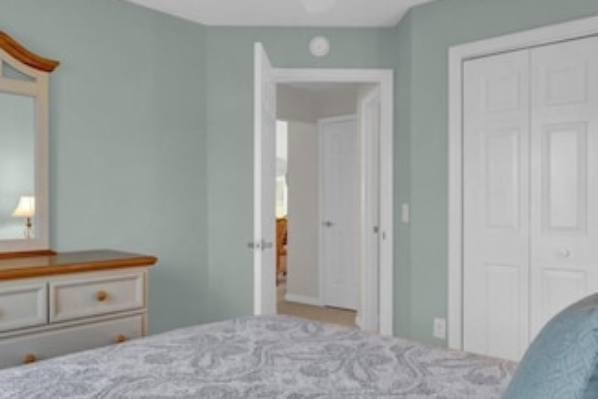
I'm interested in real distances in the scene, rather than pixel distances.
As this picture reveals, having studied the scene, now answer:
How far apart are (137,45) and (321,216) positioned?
3.37m

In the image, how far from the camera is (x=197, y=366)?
1610mm

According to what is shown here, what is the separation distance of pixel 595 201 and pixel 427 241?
100cm

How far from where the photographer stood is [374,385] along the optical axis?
4.93 feet

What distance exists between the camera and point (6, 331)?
2.27 m

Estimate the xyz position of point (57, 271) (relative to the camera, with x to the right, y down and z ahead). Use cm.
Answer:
(-106, 31, 244)

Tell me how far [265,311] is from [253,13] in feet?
6.34

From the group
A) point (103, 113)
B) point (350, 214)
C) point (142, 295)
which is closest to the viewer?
point (142, 295)

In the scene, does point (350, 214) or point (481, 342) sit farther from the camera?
point (350, 214)

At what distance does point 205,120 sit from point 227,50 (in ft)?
1.68

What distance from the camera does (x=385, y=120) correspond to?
4006 millimetres

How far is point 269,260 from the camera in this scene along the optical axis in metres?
3.33

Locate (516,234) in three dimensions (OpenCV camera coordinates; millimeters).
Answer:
(1244, 204, 3375)

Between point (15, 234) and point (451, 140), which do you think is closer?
point (15, 234)

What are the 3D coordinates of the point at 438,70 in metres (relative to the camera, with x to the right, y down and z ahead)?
(0.87, -0.81, 3.67)

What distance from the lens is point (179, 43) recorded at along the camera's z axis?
3788mm

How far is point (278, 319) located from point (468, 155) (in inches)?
73.4

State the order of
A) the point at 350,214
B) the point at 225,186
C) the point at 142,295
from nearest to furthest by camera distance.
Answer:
the point at 142,295, the point at 225,186, the point at 350,214

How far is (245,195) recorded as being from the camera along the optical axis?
13.1ft

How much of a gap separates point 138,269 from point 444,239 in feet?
6.29

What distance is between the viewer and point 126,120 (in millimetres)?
3448

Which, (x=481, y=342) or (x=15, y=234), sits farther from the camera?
(x=481, y=342)

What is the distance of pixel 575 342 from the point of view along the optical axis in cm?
69
